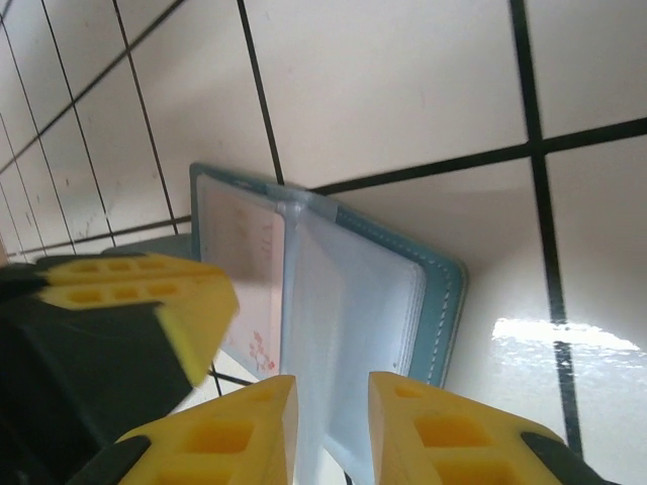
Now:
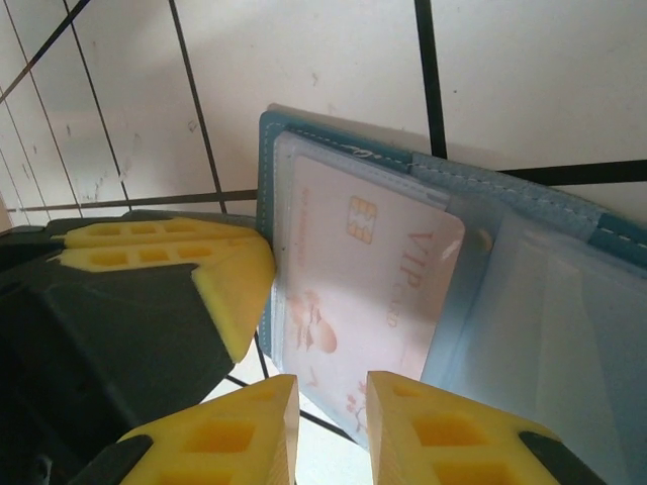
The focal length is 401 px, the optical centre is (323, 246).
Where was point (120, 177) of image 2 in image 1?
[106, 215]
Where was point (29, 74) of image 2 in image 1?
[39, 142]
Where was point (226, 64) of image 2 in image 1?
[172, 135]
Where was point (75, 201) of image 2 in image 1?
[69, 238]
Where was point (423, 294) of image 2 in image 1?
[272, 262]
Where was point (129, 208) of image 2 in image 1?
[112, 240]
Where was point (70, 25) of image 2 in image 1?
[72, 108]
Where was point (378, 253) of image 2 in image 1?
[250, 241]
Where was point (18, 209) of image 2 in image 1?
[18, 253]
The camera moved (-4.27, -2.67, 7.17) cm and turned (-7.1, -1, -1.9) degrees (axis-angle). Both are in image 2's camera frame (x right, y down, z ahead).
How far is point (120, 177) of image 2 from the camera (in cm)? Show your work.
Match in image 1: (106, 215)
Lens distortion: small
With the camera's turn undone = (106, 215) rotated by (7.1, 1, 1.9) degrees = (113, 158)
Disparity in y = 158 - 177 = -19 px
Pixels from centre = 158 - 246 = -88 px
Depth = (focal length * move down - pixels from centre * move ahead) / disparity = (401 * (-2.67) - (-88) * 7.17) / (-19) = (-1070.67 - (-630.96)) / (-19) = -439.71 / (-19) = 23.1 cm
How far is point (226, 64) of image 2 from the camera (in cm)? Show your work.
Match in image 1: (172, 135)
Lens distortion: small
With the camera's turn undone = (172, 135) rotated by (7.1, 1, 1.9) degrees = (178, 75)
Disparity in x = 178 - 226 = -48 px
Pixels from centre = 178 - 323 = -145 px
Depth = (focal length * move right - pixels from centre * move ahead) / disparity = (401 * (-4.27) - (-145) * 7.17) / (-48) = (-1712.27 - (-1039.65)) / (-48) = -672.62 / (-48) = 14.0 cm
